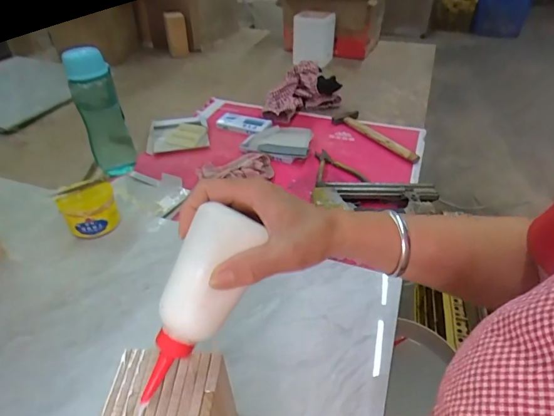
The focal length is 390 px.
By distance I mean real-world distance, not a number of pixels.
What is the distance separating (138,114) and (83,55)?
357mm

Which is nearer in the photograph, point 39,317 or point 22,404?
point 22,404

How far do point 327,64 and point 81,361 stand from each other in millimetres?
1144

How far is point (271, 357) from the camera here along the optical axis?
0.445m

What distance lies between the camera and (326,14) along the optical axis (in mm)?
1249

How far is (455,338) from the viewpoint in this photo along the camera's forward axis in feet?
2.977

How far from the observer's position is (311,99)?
1004mm

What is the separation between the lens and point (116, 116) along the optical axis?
763 mm

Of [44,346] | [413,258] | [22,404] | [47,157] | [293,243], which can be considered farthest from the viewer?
[47,157]

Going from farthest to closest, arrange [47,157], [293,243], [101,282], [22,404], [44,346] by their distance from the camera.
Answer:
[47,157]
[101,282]
[44,346]
[22,404]
[293,243]

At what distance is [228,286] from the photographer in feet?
0.915

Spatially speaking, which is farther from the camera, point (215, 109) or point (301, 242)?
point (215, 109)

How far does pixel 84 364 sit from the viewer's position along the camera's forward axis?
43.5cm

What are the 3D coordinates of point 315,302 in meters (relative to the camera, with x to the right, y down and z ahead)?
(0.050, 0.123, 0.506)

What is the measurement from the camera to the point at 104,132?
759mm

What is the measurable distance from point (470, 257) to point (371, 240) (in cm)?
8.8

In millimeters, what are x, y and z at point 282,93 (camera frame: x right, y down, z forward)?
(14, -300, 1012)

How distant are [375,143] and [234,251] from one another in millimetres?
653

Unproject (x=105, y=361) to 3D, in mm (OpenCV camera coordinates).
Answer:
(-193, 173, 436)

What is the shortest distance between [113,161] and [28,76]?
0.624m

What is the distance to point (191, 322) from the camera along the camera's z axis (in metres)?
0.279

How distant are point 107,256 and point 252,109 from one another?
0.577m

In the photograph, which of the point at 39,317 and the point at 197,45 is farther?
the point at 197,45
